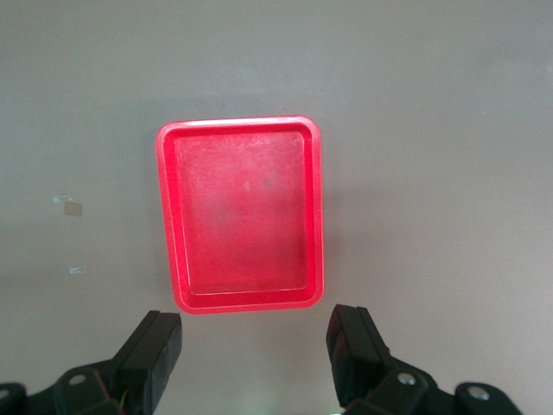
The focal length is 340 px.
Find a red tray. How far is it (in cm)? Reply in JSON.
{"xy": [240, 179], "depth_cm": 57.4}
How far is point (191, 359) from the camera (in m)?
0.641
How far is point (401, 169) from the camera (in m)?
0.581
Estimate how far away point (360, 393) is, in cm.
18.7
